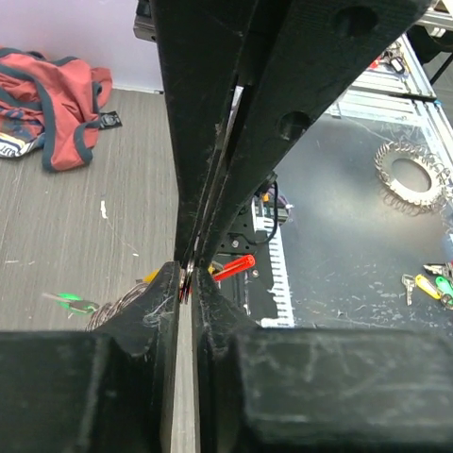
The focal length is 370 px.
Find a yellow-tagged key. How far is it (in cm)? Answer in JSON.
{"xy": [422, 282], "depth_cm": 60.4}
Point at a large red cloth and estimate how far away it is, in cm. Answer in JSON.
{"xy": [15, 103], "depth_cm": 59.5}
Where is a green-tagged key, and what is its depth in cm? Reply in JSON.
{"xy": [444, 285], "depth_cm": 60.8}
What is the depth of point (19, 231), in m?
0.531
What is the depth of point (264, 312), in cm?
53.5
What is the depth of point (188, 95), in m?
0.093
